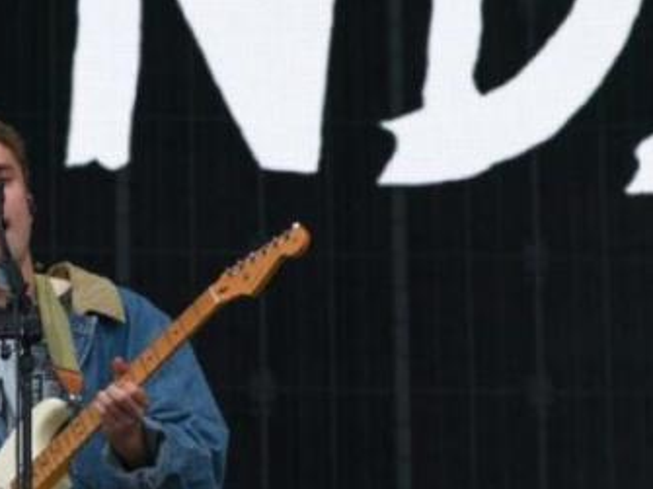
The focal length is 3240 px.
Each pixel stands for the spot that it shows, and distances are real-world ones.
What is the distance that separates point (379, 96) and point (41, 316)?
8.02m

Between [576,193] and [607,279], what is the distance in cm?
47

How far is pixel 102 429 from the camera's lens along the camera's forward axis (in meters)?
8.51

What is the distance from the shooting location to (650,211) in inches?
658

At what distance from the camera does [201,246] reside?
16.5 meters

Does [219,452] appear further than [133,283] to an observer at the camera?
No

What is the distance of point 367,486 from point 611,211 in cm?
190

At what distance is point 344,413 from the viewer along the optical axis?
16.5 meters

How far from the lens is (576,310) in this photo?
16.6 metres

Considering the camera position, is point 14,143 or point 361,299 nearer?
point 14,143

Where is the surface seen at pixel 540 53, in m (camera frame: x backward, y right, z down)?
(-16.76, 1.11, -0.99)

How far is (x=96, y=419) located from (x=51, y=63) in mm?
8249

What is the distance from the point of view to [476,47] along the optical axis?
1675 cm

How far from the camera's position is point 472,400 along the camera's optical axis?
16495 mm

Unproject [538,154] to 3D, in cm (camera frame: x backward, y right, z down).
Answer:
(-1668, 109, -46)

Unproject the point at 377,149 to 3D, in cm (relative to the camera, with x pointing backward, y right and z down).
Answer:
(-1661, 26, -49)

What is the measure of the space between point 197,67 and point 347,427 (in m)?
2.00

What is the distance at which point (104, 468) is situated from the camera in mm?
8573

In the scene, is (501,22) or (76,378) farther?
(501,22)

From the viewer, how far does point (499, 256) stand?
54.5 ft

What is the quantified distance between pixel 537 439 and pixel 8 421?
794 centimetres
